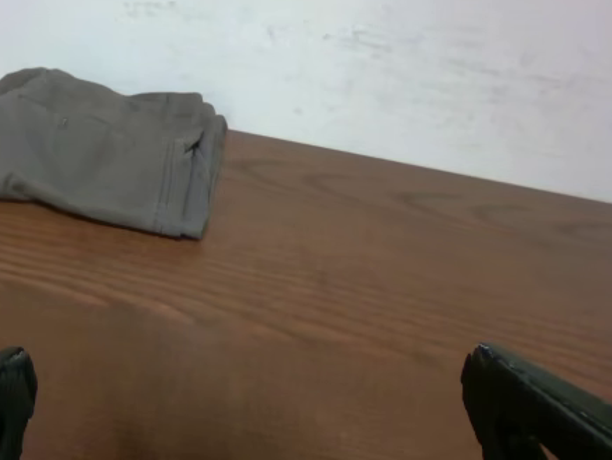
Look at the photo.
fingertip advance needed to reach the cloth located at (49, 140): 34.1 centimeters
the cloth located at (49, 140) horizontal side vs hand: Left
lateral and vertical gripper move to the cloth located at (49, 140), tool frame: Left 19.1 centimeters; down 5.8 centimeters
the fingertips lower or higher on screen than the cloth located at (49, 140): Lower
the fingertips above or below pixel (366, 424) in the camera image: Above
